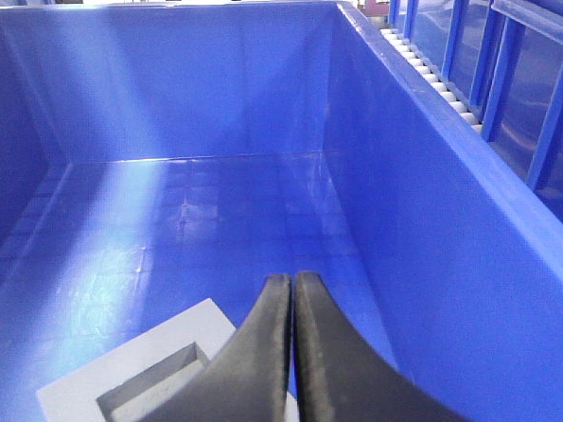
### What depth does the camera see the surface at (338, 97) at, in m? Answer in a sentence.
I'd say 0.447 m.

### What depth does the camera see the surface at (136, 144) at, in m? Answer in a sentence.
I'd say 0.517 m.

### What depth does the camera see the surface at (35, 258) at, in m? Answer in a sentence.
I'd say 0.400 m.

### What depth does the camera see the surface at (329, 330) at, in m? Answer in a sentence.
I'd say 0.088 m.

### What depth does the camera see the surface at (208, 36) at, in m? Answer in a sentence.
I'd say 0.456 m.

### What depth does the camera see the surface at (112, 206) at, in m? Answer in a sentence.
I'd say 0.460 m.

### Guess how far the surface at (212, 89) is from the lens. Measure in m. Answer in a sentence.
The depth is 0.487 m.

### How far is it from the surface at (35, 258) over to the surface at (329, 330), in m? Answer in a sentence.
I'd say 0.379 m.

